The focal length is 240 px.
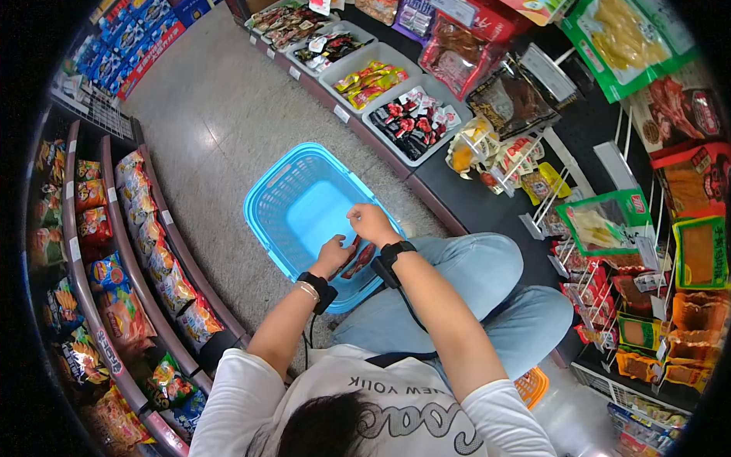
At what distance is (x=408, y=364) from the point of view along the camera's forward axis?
39.0cm

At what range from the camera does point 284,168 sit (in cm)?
66.8

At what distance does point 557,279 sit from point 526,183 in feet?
1.32

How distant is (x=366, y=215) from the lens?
467mm

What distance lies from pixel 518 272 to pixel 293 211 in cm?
77.2

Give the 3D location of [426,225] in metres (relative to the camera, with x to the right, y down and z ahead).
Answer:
(0.234, -0.010, 0.904)

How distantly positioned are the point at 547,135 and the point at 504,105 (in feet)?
0.96

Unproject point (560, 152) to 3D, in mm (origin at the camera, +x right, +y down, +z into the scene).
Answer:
(565, -225, 500)

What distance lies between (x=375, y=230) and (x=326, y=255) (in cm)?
15.3

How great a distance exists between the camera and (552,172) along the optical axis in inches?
20.47

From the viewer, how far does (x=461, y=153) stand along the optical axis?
1.974ft

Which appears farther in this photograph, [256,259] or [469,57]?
[256,259]

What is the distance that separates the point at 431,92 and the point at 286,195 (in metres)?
0.64

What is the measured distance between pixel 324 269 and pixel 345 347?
0.17m

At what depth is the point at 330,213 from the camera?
952 millimetres

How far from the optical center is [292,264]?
663mm

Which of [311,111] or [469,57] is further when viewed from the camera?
[311,111]

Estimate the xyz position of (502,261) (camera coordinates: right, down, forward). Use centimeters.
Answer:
(25.2, 6.2, 38.7)

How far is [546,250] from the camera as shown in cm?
71.5

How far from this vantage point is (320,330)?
88.0 cm
